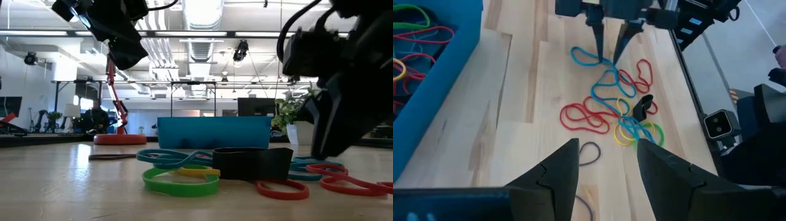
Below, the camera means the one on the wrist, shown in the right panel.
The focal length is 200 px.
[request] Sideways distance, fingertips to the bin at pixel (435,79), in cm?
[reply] 16.6 to the left
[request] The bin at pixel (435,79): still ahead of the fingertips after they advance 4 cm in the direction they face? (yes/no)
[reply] Yes.
